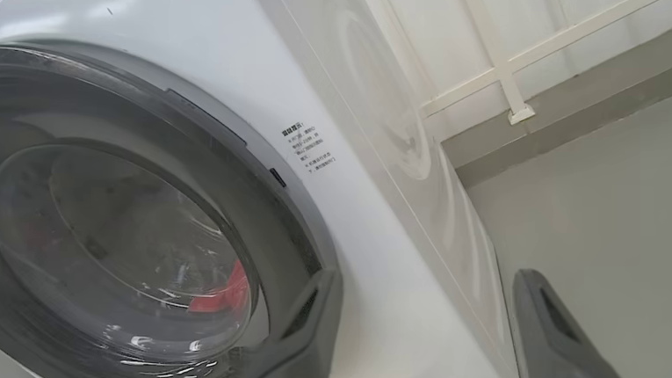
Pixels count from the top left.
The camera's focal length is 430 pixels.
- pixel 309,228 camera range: 41.7cm
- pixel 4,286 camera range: 57.6cm
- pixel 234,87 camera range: 40.9cm
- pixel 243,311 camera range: 58.0cm
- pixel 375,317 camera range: 49.6cm
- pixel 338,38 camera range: 52.6cm
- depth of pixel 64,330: 60.4cm
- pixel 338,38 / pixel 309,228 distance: 23.8cm
